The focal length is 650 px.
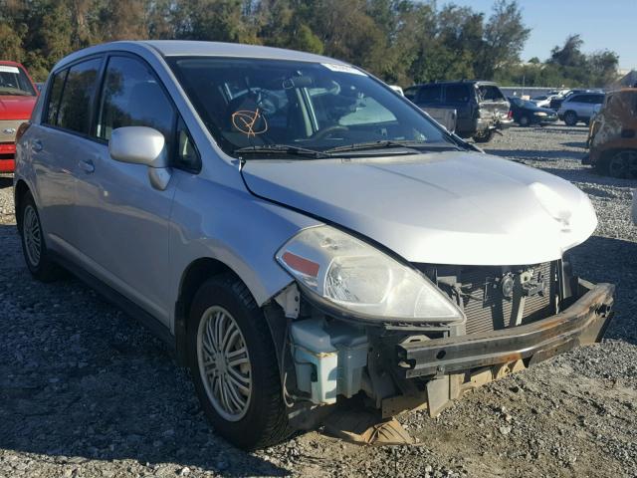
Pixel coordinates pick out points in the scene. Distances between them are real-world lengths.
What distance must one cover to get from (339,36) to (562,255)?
62.2m

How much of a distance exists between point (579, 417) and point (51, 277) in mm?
4165

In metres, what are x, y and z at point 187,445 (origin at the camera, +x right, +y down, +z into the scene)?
(-0.63, 0.99, 3.12)

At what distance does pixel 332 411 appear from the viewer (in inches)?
108

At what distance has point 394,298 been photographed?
97.3 inches

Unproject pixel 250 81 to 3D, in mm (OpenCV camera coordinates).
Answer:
(-387, -895, 3684)

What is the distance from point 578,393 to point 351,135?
2.02 metres

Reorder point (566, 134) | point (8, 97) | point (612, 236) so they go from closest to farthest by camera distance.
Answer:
point (612, 236) → point (8, 97) → point (566, 134)

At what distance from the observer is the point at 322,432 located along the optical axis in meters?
2.82

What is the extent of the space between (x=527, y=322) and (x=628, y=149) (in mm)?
11729

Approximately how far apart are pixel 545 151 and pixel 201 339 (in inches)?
696

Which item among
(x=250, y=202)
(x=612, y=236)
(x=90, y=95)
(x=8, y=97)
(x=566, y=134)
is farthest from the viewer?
(x=566, y=134)

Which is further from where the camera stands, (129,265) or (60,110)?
(60,110)

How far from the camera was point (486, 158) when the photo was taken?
3732mm

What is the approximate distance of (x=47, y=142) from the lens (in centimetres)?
488

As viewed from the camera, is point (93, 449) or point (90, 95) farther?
point (90, 95)

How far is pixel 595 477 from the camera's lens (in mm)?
3006

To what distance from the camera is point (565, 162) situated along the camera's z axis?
1608cm

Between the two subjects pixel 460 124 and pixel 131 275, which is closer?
pixel 131 275

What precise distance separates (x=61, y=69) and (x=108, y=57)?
1127 mm

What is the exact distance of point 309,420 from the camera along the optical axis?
106 inches

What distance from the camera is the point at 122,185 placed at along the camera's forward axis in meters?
3.68

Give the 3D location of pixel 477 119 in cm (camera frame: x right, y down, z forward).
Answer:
(496, -374, 2027)
